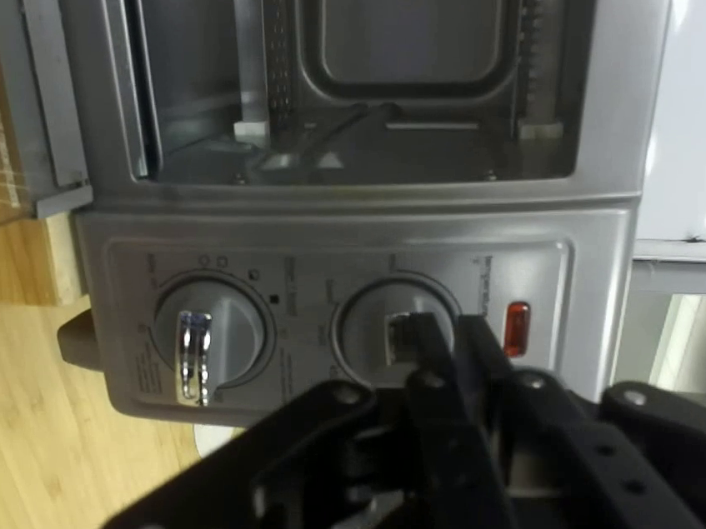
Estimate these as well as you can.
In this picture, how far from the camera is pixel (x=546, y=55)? Approx. 244 mm.
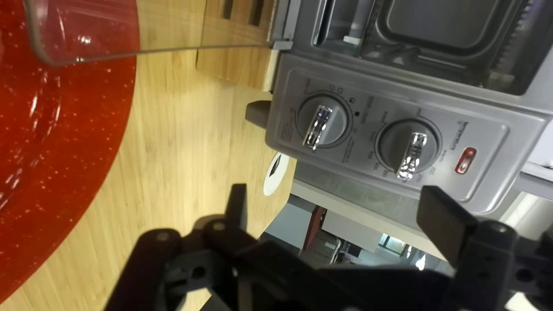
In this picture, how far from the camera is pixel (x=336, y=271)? Approx. 94 mm.
